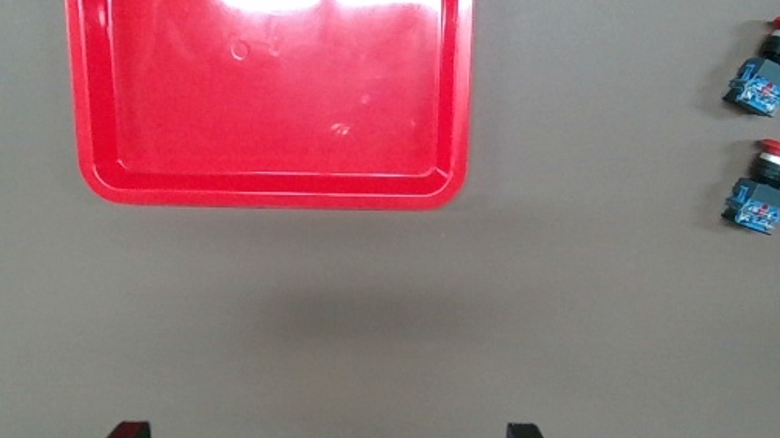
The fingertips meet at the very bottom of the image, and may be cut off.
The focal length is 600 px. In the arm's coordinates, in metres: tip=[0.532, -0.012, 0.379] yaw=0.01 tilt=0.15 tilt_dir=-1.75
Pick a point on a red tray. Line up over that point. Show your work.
Red tray: pixel (268, 28)
Where the gripper would land: (368, 183)
Offset right in the image ≈ -0.083 m
Offset up in the image ≈ 0.132 m
Image right, in the arm's axes = (cos(yaw), sin(yaw)) = (cos(0.01), sin(0.01)) = (1.000, 0.010)
Image up, in the arm's axes = (-sin(yaw), cos(yaw)) = (-0.010, 1.000)
Move = offset right · image right + offset up · image up = -0.083 · (1.000, 0.010) + 0.132 · (-0.010, 1.000) = (-0.084, 0.131) m
Target = tip + move = (0.532, -0.012) + (-0.084, 0.131) = (0.448, 0.119) m
Length of the move = √((-0.084)² + 0.131²) = 0.156 m
Lined up already (within 0.02 m)? 0.156 ≥ 0.02, so no
